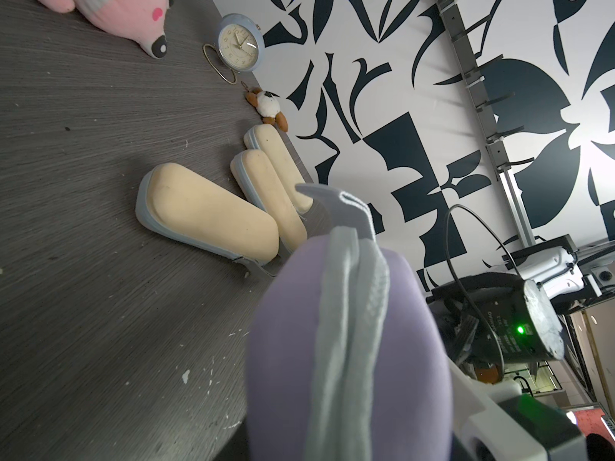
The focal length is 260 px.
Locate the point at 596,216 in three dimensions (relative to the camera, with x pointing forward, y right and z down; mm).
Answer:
(566, 733, -33)

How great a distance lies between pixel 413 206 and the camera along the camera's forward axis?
0.715 metres

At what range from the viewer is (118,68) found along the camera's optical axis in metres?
0.337

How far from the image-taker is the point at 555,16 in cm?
45.8

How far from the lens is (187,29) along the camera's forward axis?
1.591ft

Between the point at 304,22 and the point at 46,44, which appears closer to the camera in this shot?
the point at 46,44

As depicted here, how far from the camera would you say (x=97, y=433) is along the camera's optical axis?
0.212 m

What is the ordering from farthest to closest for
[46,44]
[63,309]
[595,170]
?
[595,170] → [46,44] → [63,309]

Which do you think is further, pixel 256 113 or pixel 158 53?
pixel 256 113

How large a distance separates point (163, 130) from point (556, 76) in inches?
30.30

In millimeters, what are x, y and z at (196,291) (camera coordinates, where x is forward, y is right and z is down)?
(314, -124, 64)

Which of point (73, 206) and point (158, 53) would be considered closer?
point (73, 206)

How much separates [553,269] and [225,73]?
2.105 ft

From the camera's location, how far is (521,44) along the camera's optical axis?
0.493 meters

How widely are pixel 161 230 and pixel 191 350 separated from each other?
0.394 feet

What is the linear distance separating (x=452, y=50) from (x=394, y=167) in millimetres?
280

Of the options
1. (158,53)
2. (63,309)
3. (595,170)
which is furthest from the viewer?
(595,170)

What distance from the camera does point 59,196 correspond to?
0.803 ft

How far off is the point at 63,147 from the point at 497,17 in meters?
0.755

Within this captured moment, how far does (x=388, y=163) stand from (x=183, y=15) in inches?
20.92

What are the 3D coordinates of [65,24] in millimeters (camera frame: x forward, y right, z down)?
(304, -256, -207)

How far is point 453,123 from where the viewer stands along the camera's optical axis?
60.0cm

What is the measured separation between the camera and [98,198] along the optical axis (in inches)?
10.54
